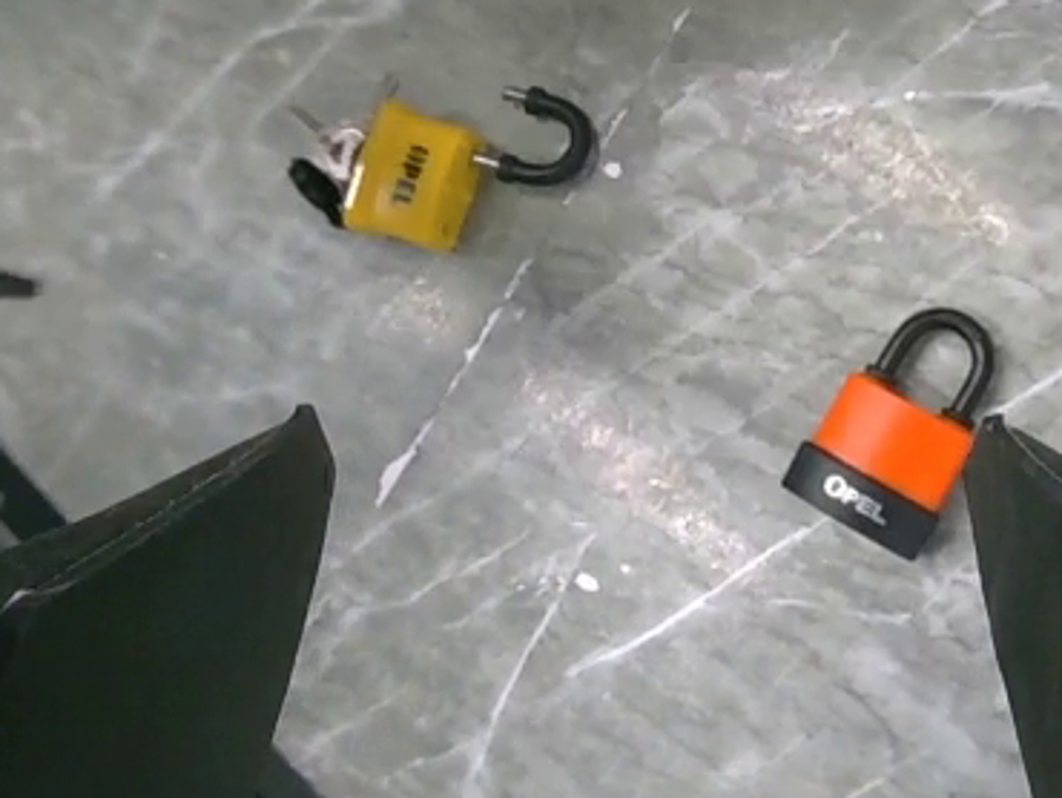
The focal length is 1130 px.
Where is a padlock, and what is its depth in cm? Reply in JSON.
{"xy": [882, 460], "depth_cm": 33.1}
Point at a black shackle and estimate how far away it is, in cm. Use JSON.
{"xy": [934, 322], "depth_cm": 34.3}
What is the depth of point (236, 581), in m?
0.118
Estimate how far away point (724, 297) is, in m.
0.377
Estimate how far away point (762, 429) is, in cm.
36.9
